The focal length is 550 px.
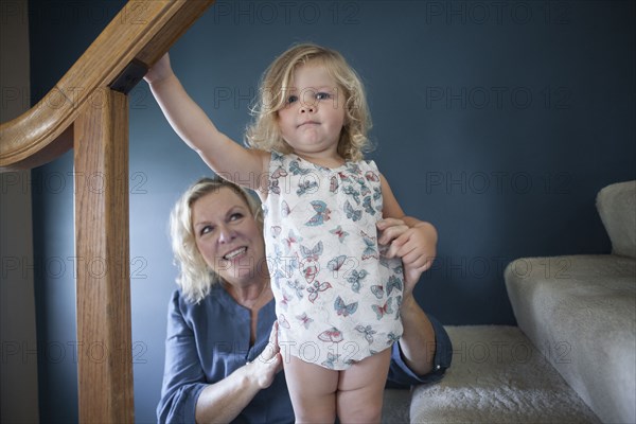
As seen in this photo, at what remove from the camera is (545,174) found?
5.89 ft

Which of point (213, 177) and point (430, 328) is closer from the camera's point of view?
point (430, 328)

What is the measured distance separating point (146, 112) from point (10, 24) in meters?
0.52

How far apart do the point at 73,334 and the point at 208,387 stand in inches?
29.9

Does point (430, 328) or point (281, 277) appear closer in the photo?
point (281, 277)

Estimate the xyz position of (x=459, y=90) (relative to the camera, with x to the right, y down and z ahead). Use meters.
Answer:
(0.46, -0.40, 1.79)

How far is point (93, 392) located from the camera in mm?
608

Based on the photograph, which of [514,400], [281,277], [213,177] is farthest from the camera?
[213,177]

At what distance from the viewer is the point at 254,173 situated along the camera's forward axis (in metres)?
1.02

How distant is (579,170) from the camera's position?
1.78 m

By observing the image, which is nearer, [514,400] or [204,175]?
[514,400]

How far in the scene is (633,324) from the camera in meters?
1.06

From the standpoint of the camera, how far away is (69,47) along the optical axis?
189 centimetres

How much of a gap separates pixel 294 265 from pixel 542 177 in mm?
1120

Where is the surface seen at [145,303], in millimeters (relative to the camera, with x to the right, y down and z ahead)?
(-619, 330, 1974)

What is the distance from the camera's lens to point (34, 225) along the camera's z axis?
194 cm

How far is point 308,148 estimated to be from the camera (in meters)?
1.09

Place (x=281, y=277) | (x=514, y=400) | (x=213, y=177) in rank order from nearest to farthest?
1. (x=281, y=277)
2. (x=514, y=400)
3. (x=213, y=177)

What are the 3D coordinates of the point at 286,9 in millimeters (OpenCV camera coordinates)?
(-105, -682, 1843)

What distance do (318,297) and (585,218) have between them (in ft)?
3.90

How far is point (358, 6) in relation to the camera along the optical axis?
1.81 metres

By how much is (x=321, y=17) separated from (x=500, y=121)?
68 centimetres

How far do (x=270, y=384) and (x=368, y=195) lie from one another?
1.92 ft
